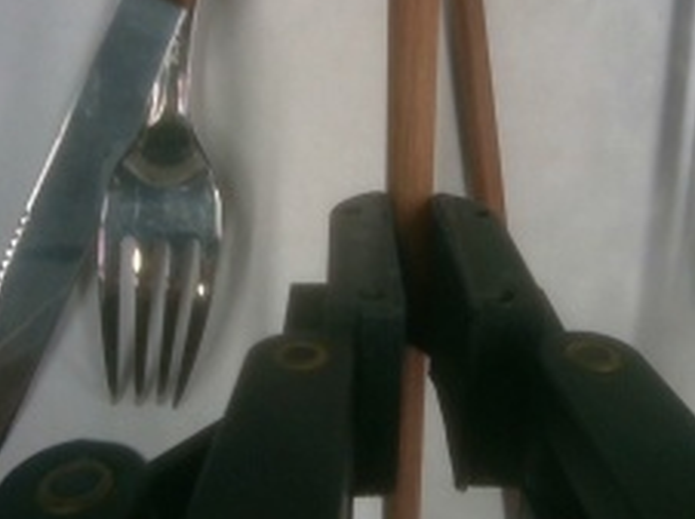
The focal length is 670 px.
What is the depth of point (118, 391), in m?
0.151
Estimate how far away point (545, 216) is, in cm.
18.0
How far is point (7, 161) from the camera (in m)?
0.146
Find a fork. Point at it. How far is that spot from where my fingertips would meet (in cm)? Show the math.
Where the fingertips would meet: pixel (402, 242), depth: about 11.2 cm
Fork: pixel (161, 210), depth: about 13.9 cm
Forward = object depth - fingertip depth = 13.9 - 11.2 = 2.7 cm
Right of the fingertips: about -4.8 cm
Down from the fingertips: about -0.5 cm
Distance = sqrt(forward^2 + right^2 + down^2) = sqrt(2.7^2 + (-4.8)^2 + (-0.5)^2) = 5.5 cm
